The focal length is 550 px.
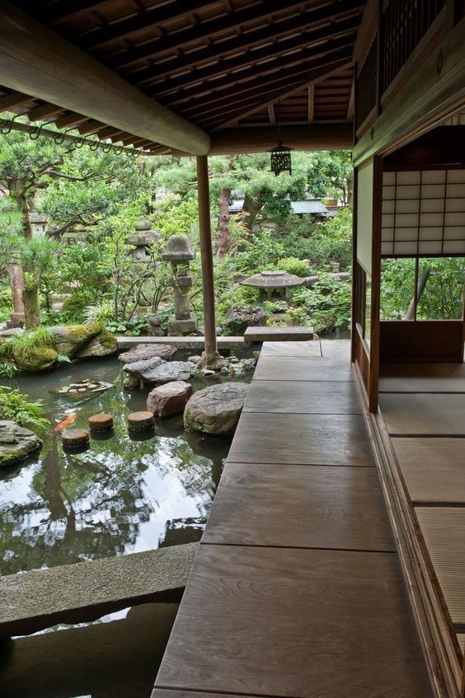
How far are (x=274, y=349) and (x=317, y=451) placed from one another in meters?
2.64

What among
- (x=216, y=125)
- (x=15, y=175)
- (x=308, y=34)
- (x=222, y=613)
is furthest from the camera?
(x=15, y=175)

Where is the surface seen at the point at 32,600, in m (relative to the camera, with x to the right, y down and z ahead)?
(-1.10, 1.38, 3.05)

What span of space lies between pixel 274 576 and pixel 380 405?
6.18 ft

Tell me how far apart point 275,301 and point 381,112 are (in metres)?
7.82

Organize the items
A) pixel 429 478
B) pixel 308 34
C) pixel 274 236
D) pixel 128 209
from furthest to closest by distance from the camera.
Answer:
1. pixel 274 236
2. pixel 128 209
3. pixel 308 34
4. pixel 429 478

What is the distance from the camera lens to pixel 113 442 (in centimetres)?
584

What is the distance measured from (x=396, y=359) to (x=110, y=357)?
17.1ft

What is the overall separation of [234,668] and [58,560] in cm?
229

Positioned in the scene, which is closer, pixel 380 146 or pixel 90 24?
pixel 90 24

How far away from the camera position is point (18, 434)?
5660 millimetres

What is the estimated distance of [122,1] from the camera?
2.28 meters

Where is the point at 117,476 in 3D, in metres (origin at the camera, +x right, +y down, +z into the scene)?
(-1.05, 1.17, 5.06)

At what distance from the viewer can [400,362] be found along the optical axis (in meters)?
5.19

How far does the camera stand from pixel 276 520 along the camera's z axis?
9.08 feet

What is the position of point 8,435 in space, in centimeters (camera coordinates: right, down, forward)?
(-223, 86, 552)

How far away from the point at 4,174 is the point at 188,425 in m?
4.82

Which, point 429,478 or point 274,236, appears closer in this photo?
point 429,478

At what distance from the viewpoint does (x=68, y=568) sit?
11.0 feet

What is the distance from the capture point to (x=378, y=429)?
348 cm

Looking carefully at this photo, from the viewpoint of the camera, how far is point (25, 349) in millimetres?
8289

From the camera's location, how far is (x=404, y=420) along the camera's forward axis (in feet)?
11.9

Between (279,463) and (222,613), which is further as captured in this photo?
(279,463)
